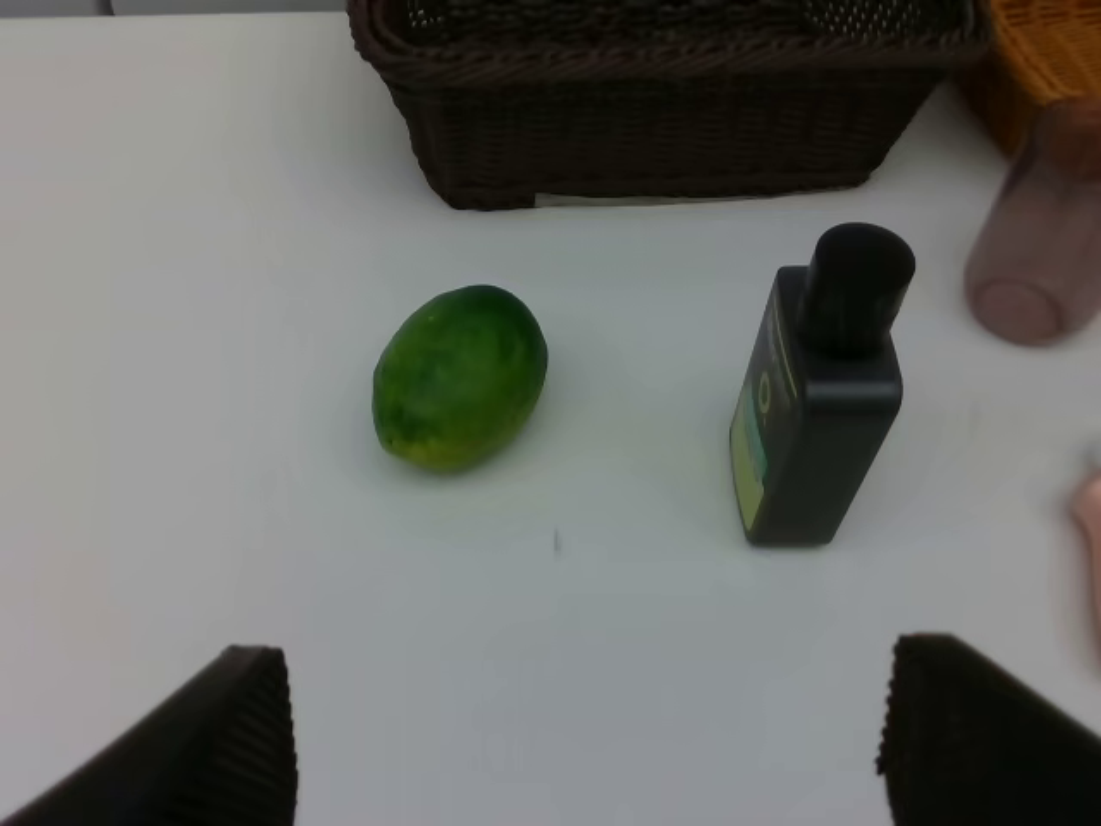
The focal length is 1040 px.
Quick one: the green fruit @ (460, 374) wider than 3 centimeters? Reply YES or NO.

YES.

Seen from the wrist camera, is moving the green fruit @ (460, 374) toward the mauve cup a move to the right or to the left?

Right.

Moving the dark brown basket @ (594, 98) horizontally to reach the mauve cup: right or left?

Right.

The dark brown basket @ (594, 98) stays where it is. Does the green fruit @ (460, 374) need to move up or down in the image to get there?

Up.

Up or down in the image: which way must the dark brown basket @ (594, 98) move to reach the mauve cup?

Down.

